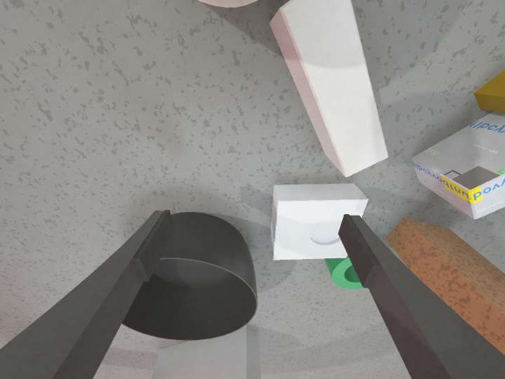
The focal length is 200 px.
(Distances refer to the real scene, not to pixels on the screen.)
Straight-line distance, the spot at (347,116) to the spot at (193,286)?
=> Approx. 203 mm
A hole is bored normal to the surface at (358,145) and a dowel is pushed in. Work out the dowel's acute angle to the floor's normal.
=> Approx. 0 degrees
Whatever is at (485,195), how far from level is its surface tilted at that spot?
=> Approx. 0 degrees
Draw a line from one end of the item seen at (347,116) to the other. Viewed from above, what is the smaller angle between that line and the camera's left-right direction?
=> Approx. 59 degrees
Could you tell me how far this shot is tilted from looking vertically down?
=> Approx. 33 degrees
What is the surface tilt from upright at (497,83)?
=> Approx. 0 degrees
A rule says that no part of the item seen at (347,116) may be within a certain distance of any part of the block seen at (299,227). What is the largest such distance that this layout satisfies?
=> Approx. 24 mm
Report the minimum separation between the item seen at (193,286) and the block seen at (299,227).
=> Approx. 16 mm
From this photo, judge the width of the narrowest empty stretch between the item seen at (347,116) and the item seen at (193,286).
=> Approx. 86 mm
